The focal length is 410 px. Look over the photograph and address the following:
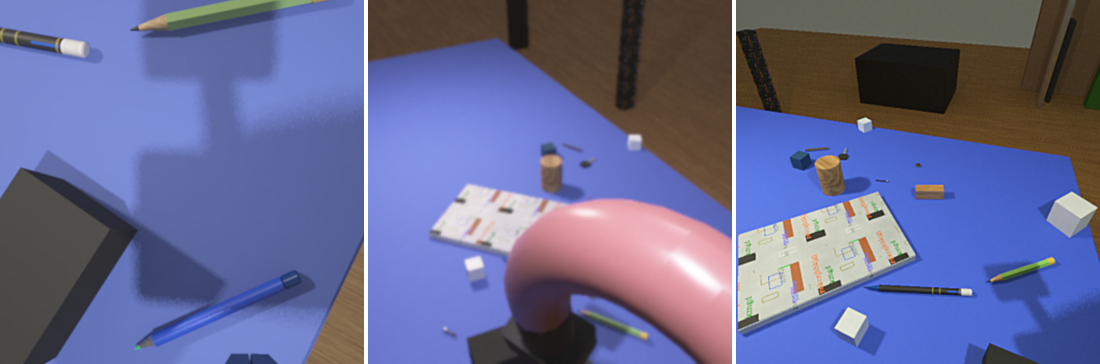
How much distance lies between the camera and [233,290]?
211 mm

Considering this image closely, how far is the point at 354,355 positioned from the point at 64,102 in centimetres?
74.9

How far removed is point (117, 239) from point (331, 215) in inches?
4.31

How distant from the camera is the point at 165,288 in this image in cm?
21.8

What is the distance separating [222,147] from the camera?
0.727 ft

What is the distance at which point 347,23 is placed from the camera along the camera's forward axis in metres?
0.217

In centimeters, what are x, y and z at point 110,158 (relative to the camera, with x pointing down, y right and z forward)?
(-1.3, -4.0, 23.3)

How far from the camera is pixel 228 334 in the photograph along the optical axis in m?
0.209

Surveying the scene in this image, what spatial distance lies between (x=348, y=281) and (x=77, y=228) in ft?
2.349

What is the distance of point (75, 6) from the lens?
250 mm

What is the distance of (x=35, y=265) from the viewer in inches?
7.41

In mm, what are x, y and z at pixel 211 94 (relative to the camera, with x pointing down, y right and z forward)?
(-49, 17, 227)

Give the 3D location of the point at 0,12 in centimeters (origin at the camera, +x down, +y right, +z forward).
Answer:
(-10.5, -11.3, 26.0)

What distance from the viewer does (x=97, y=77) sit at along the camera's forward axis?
0.792 feet

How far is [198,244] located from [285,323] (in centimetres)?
6.0

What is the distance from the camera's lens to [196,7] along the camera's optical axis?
0.736 ft
